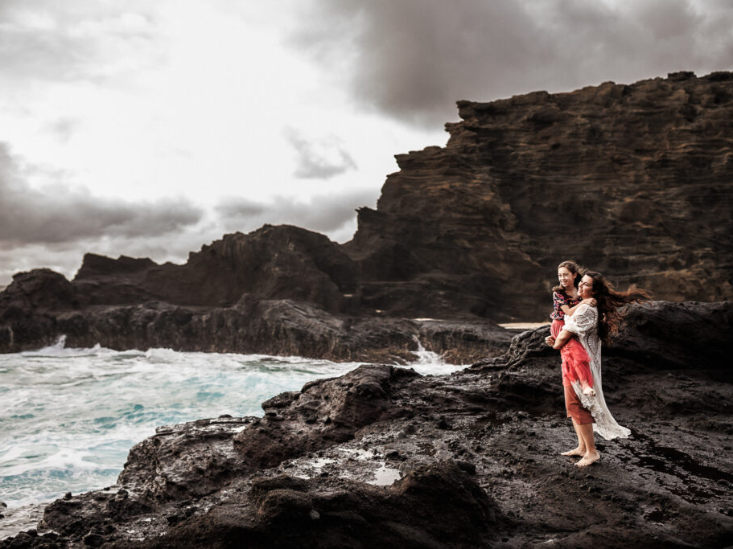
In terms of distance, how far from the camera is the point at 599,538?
2.64 meters

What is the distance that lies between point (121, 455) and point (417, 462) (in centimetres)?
579

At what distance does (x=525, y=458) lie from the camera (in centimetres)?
384

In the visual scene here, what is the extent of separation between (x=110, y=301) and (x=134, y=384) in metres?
16.3

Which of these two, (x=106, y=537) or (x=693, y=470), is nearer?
(x=106, y=537)

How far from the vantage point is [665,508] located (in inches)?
121

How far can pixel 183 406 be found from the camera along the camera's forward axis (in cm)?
1061

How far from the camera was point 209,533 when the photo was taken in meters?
2.47

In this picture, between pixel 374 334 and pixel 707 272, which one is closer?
pixel 374 334

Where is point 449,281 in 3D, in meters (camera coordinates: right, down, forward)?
(4.75, 0.42, 29.79)

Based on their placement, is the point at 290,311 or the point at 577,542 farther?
the point at 290,311

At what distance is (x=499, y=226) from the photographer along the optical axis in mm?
31619

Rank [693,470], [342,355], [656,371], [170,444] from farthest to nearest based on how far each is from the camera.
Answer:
[342,355] → [656,371] → [170,444] → [693,470]

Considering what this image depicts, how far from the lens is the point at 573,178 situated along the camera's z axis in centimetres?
3258

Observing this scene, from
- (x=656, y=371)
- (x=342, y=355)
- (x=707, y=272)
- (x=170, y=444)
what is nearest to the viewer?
(x=170, y=444)

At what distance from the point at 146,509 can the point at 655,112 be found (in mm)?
36702

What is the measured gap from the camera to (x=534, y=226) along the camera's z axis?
107 ft

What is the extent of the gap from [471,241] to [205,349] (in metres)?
17.2

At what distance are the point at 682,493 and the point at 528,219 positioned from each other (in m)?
30.9

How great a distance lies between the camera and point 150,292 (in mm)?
28895

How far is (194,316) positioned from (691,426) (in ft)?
70.6

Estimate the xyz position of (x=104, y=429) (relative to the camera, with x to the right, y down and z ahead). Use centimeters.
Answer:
(-459, 272, 902)

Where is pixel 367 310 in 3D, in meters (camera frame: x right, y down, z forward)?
(0.04, 1.92, 27.50)
